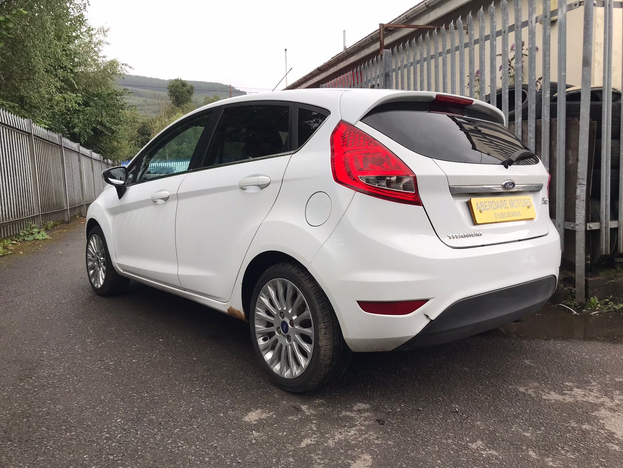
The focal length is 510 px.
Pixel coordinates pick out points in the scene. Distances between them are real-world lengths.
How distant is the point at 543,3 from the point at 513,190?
91.5 inches

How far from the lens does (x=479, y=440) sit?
7.45 feet

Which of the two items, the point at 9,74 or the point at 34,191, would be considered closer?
the point at 34,191

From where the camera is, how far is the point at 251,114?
3254mm

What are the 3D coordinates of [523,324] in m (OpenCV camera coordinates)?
(1.61, 0.69, 3.89)

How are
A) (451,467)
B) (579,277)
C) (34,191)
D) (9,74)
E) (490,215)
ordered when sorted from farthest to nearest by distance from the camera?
(9,74), (34,191), (579,277), (490,215), (451,467)

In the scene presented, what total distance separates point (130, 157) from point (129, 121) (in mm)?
11077

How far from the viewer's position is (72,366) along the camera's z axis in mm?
3180

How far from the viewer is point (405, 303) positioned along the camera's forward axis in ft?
7.64

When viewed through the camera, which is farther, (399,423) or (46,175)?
(46,175)

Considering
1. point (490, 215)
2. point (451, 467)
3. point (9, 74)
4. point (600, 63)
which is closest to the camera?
point (451, 467)

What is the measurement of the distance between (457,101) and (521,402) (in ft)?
5.49

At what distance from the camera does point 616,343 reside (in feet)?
11.4

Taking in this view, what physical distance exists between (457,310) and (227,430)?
1210 mm

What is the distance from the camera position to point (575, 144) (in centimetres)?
419

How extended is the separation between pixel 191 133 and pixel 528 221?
2353 millimetres

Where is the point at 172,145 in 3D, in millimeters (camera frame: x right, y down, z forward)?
(-1069, -678, 3930)

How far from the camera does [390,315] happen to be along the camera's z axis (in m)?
2.34

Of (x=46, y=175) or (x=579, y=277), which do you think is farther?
(x=46, y=175)

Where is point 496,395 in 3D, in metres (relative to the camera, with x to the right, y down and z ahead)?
(0.99, 0.86, 2.72)

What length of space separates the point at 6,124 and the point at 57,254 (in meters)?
3.04

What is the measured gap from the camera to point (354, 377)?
297 centimetres

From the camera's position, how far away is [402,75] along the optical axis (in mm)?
6359
